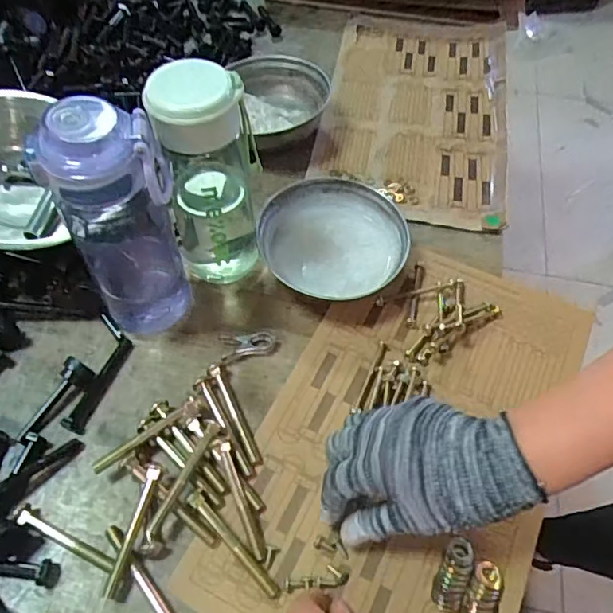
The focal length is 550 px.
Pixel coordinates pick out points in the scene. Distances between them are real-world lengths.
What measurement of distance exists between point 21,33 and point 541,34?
233.5 centimetres

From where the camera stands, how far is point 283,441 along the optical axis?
45.9 cm

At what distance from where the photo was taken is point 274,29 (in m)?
0.82

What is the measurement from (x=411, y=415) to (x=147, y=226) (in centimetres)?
28.6

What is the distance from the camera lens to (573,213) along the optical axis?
65.05 inches

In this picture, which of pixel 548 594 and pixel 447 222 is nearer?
pixel 447 222

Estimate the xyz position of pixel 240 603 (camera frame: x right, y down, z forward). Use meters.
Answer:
(-0.047, 0.214, 0.393)

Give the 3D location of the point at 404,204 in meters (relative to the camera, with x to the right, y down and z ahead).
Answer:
(0.109, -0.112, 0.606)

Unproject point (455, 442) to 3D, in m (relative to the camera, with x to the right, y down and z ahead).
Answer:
(0.095, 0.087, 0.350)

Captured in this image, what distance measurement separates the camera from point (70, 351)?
20.24 inches

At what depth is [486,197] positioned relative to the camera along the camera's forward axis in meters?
0.62

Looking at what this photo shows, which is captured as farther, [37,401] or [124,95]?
[124,95]

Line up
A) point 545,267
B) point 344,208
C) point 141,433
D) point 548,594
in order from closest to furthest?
point 141,433 → point 344,208 → point 548,594 → point 545,267

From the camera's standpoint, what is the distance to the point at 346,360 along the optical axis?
49.9 cm

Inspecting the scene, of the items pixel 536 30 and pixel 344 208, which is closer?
pixel 344 208

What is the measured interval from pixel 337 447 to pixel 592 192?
1.68 m

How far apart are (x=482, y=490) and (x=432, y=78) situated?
0.59 meters

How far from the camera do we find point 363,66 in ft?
2.51

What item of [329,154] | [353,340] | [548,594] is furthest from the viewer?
[548,594]

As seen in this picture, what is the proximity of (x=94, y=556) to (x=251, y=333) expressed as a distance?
0.22 metres

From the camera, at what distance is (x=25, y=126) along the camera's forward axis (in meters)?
0.58

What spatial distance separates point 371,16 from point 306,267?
51.9 cm

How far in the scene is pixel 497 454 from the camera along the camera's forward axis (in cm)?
33.6
